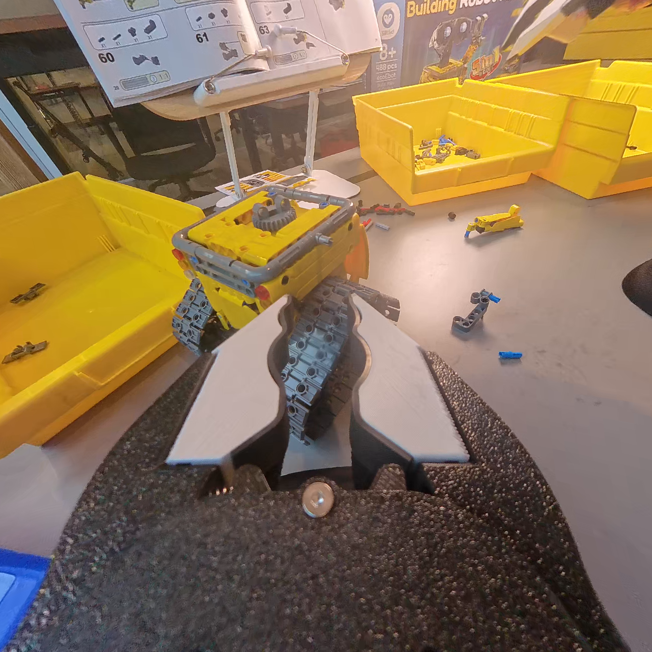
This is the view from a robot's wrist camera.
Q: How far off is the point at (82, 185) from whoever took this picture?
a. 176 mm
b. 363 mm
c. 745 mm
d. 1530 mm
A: b. 363 mm
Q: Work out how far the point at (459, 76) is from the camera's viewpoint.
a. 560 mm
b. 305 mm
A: a. 560 mm
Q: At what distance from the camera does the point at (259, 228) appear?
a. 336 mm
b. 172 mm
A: b. 172 mm
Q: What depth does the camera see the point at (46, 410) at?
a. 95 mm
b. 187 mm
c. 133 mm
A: b. 187 mm
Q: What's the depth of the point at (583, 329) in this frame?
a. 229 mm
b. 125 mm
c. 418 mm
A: a. 229 mm
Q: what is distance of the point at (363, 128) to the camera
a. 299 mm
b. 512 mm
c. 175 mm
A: b. 512 mm
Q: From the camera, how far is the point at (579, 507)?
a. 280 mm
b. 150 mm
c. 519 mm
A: b. 150 mm
